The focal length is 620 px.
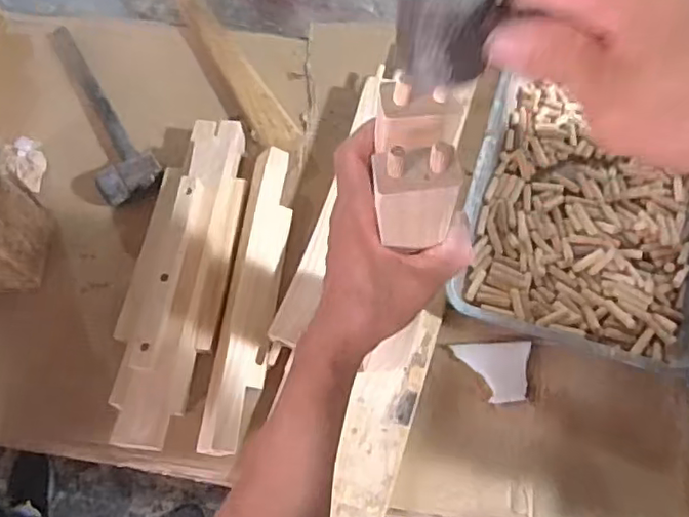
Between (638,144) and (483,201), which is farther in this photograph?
(483,201)

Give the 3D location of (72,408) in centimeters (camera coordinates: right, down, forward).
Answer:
(-30.4, 16.8, 69.6)

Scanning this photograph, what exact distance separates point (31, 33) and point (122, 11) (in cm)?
121.5

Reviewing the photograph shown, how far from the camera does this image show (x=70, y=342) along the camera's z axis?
742 mm

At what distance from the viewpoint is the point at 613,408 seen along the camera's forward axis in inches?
26.66

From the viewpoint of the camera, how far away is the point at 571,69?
0.817ft

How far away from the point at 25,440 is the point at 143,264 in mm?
230

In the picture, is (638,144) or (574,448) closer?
(638,144)

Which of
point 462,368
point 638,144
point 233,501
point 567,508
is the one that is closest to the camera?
point 638,144

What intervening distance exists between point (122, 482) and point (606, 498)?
114.4cm

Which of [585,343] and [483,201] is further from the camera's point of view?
[483,201]

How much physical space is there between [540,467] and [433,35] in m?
0.543

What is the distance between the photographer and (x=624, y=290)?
0.714 m

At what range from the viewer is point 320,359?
42.1 cm

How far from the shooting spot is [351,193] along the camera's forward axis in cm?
41.0

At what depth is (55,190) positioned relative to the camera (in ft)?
2.728

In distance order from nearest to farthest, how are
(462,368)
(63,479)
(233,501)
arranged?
1. (233,501)
2. (462,368)
3. (63,479)

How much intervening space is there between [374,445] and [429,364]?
0.114 meters

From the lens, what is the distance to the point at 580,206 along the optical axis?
0.776 meters

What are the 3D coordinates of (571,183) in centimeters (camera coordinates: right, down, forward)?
(29.1, -9.6, 79.7)

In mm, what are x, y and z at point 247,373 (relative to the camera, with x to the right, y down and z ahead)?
(-107, 127, 686)

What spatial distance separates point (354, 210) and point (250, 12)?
182.8cm

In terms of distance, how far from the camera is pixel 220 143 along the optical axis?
785mm
